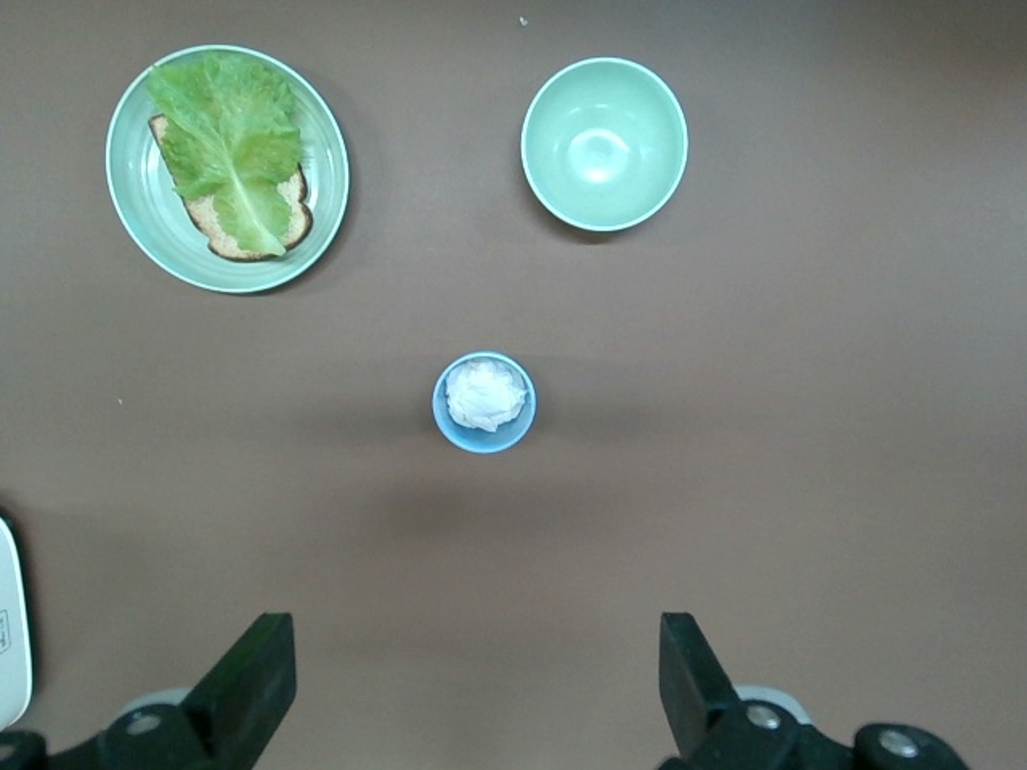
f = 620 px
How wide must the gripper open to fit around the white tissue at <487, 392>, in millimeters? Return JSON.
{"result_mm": 65}
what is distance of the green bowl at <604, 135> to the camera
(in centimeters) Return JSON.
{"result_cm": 53.7}
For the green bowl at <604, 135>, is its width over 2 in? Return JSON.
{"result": true}
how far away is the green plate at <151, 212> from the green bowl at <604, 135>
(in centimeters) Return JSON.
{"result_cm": 39.6}
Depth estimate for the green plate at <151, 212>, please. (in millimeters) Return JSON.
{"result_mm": 530}
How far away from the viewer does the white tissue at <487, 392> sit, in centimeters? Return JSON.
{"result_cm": 51.2}
